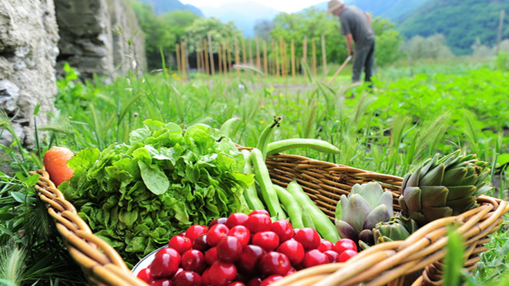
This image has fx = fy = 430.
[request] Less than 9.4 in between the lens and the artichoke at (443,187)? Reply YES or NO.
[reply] NO
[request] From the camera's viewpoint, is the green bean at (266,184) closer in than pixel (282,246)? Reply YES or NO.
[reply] NO
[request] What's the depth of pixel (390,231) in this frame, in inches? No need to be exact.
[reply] 19 in
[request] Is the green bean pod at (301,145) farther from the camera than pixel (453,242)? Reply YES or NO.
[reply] YES
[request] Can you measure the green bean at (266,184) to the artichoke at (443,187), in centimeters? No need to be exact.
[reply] 26 cm
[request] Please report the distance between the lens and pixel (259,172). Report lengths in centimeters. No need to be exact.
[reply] 66 cm
